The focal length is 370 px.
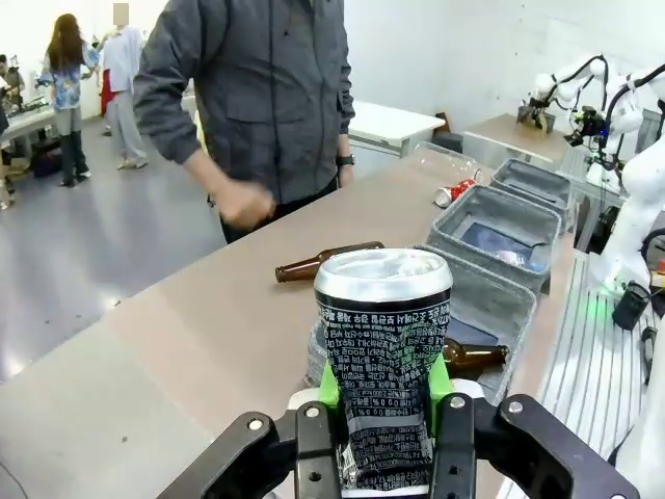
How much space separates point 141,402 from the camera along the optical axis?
16.08 inches

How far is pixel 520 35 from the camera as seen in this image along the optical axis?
9.761 ft

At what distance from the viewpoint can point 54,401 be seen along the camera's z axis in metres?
0.378

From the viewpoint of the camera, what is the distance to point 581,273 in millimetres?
978

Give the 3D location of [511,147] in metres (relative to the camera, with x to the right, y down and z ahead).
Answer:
(1.009, -0.717, 1.971)

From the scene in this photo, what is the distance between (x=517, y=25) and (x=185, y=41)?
3709mm

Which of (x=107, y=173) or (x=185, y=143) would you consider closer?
(x=185, y=143)

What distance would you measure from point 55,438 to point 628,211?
130.1 cm

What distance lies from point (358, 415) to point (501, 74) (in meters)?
4.212

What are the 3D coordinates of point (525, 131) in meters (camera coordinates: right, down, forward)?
(1.328, -0.987, 2.347)

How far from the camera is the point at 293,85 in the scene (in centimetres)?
76.3

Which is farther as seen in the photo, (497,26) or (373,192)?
(497,26)

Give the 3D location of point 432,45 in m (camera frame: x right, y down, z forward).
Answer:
(1.030, -2.488, 3.579)

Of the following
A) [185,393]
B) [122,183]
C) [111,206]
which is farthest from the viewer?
[122,183]

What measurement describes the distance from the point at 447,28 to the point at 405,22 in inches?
23.75

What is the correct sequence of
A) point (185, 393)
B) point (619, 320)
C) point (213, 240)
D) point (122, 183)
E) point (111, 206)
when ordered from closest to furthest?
point (185, 393) < point (619, 320) < point (213, 240) < point (111, 206) < point (122, 183)

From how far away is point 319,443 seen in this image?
3.79 inches

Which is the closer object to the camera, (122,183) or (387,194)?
(387,194)

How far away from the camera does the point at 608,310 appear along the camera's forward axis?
84.3cm

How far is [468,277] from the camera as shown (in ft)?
1.837

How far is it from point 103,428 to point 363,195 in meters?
0.761

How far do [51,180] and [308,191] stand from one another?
3499mm

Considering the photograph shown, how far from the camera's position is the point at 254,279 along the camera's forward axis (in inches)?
24.67
